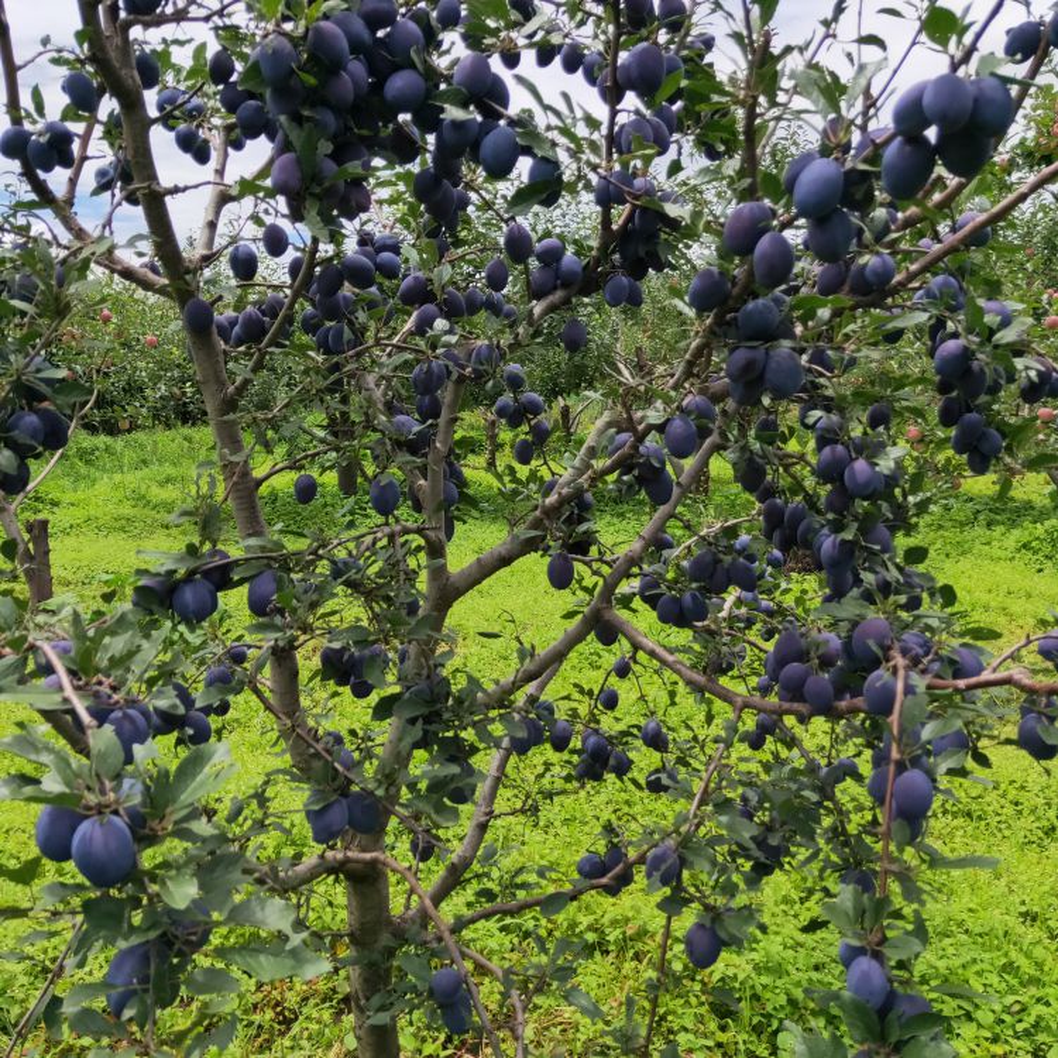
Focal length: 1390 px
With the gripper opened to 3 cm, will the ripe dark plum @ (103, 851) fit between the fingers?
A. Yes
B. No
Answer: B. No
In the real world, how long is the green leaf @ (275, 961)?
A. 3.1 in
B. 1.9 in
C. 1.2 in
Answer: A. 3.1 in
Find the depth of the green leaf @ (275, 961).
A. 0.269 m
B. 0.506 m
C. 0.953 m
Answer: C. 0.953 m
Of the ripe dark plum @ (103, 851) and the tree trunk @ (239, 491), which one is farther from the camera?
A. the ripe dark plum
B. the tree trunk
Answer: B. the tree trunk
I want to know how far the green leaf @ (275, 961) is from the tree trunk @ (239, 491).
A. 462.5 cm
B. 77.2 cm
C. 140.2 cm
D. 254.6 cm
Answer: B. 77.2 cm
